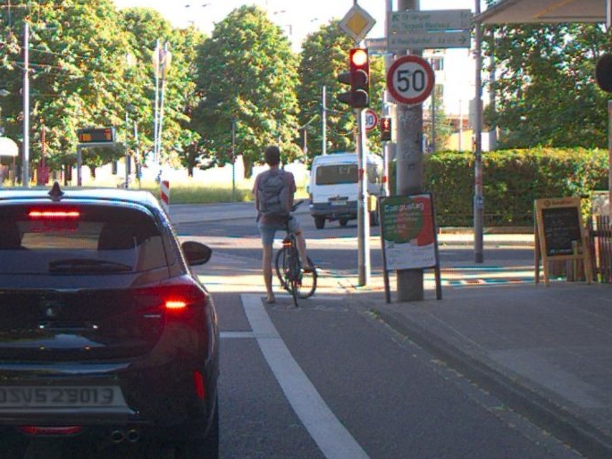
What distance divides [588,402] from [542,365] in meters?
1.68

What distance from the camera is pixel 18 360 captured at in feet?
22.4

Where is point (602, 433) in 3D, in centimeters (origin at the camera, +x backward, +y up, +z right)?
(-851, -110, 166)

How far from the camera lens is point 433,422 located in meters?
9.25

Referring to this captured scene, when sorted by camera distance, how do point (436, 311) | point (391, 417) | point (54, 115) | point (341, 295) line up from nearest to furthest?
point (391, 417) → point (436, 311) → point (341, 295) → point (54, 115)

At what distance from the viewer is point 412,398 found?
33.7 feet

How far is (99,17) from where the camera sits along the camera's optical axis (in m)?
75.4

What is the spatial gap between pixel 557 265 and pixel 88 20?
5474cm

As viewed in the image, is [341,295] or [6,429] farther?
[341,295]

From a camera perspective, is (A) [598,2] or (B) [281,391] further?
(A) [598,2]

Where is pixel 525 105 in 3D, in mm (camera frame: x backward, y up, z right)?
(-43374, 3478, 6359)

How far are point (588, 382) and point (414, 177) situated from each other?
28.7 meters

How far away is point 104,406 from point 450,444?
264 centimetres

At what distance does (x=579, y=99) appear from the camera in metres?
39.6

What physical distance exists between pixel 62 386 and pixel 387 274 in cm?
1654

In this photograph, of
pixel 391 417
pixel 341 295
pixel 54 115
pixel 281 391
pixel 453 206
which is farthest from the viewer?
pixel 54 115

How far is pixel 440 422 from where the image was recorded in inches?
369

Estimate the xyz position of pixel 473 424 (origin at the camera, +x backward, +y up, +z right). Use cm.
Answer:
(-936, -117, 104)

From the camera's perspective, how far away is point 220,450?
23.9ft

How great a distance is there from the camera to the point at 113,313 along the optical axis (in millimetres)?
6951

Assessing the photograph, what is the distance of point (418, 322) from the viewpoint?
14533 mm

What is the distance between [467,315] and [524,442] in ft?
20.6

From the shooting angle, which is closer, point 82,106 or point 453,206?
point 453,206
